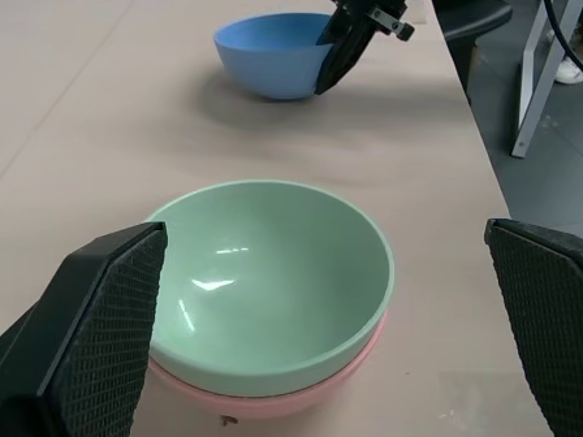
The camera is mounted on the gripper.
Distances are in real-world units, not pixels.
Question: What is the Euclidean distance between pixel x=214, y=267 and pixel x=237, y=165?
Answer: around 0.130 meters

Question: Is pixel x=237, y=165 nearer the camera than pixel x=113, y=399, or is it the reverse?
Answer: pixel x=113, y=399

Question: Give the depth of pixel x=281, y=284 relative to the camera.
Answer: around 0.298 meters

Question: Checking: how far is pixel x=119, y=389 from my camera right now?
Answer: around 0.075 meters

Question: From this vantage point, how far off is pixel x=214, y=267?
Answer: around 0.301 meters

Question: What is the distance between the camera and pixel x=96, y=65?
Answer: around 0.535 meters

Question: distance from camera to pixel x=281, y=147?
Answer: around 0.427 meters

